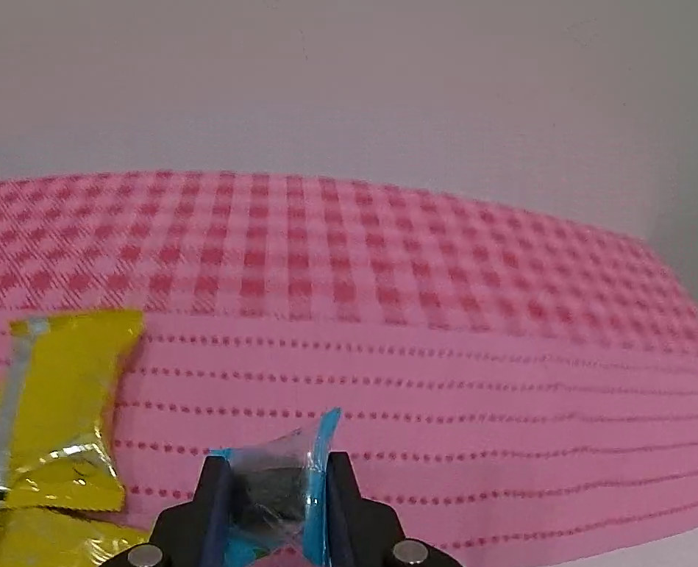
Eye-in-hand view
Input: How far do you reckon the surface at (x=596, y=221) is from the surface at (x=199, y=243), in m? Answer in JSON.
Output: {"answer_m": 0.370}
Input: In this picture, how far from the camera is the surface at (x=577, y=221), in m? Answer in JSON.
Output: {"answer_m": 0.404}
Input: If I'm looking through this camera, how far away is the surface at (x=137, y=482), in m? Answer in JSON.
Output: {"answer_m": 0.149}
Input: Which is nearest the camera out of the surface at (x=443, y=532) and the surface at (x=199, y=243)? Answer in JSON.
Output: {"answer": "surface at (x=443, y=532)"}
